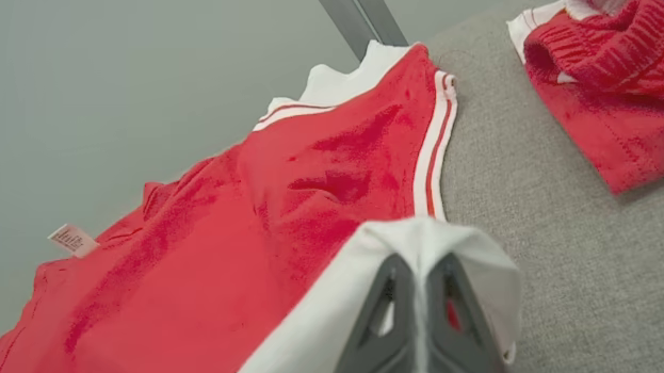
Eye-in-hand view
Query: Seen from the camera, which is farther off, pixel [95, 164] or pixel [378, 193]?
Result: Pixel [95, 164]
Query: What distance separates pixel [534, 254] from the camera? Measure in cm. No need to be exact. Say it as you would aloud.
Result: Nineteen centimetres
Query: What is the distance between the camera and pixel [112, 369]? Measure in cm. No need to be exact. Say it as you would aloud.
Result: Twenty-eight centimetres
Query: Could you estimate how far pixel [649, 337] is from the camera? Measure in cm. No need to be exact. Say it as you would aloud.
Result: Fifteen centimetres
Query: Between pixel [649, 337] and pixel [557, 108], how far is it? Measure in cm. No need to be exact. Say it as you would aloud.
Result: Eleven centimetres
